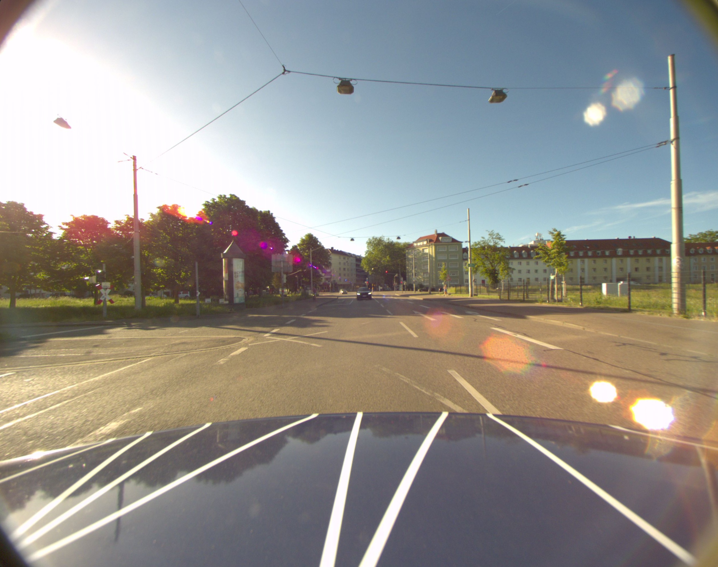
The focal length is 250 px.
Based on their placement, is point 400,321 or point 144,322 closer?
point 400,321

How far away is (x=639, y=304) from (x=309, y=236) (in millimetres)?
57270

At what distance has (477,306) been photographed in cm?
1815

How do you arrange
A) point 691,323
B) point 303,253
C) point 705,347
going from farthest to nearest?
point 303,253 → point 691,323 → point 705,347

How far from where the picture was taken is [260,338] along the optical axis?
8684 mm

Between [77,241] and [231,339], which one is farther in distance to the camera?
[77,241]

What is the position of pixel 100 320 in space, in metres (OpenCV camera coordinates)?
(-16.40, 2.14, 15.89)

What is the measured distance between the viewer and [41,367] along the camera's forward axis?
6098 millimetres

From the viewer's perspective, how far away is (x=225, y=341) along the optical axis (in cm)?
834

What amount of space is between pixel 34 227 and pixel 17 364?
104ft

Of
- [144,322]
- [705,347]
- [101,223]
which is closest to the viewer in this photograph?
[705,347]

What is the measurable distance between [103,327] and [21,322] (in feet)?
27.2

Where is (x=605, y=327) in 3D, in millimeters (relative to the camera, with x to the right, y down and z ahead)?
(8630, 1464, 8864)

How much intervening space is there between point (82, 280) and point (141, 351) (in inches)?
990

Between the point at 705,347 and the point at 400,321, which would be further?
the point at 400,321

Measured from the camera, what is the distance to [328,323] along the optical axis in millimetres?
11794

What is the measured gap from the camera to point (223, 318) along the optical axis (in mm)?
15933

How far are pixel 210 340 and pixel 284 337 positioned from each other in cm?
261

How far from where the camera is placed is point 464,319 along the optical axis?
12.1 meters

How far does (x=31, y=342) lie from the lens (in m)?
9.18

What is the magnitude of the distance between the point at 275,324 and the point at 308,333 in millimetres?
3597

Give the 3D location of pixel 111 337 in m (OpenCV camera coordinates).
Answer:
(-9.98, 2.04, 10.12)

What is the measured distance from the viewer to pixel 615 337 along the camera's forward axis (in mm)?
7735
